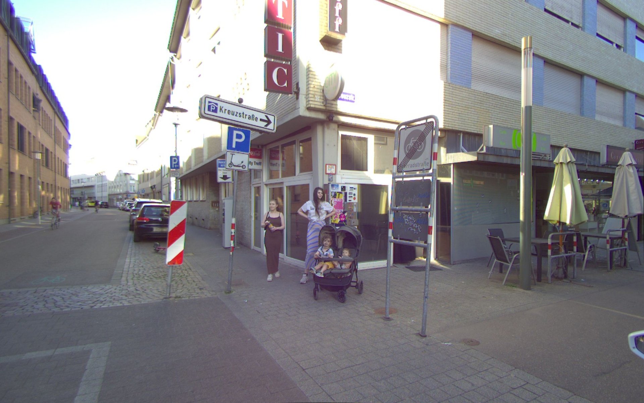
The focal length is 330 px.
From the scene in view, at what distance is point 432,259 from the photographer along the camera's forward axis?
27.8 feet

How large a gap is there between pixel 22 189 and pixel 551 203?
115 feet

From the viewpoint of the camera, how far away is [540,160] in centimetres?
887

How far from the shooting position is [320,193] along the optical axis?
6301mm

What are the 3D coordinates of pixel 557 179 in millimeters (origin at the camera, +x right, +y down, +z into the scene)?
(4762, -472, 6746)

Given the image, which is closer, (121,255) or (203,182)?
(121,255)

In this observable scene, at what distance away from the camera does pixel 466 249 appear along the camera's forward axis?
8.62 metres

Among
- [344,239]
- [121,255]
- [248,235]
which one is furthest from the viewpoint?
[248,235]

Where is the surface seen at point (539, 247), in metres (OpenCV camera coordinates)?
(4.94, 0.95, 7.57)

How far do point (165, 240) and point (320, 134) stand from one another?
138 inches

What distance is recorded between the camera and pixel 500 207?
944 centimetres

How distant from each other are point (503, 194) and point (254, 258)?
7.20 metres

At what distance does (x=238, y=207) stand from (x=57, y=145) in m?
48.1

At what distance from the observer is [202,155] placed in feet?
48.9

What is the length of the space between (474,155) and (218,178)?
7.75 meters

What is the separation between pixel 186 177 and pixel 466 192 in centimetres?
1944

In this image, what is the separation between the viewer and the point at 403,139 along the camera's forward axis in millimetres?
4444

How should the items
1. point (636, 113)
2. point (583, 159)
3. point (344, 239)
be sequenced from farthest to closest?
point (636, 113) → point (583, 159) → point (344, 239)

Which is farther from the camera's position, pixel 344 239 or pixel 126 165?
pixel 126 165

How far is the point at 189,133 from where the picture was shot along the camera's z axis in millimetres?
18012

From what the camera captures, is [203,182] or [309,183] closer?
[309,183]

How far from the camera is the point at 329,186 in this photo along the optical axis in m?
6.54

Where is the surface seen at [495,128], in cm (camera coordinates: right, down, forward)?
(413, -175, 797)
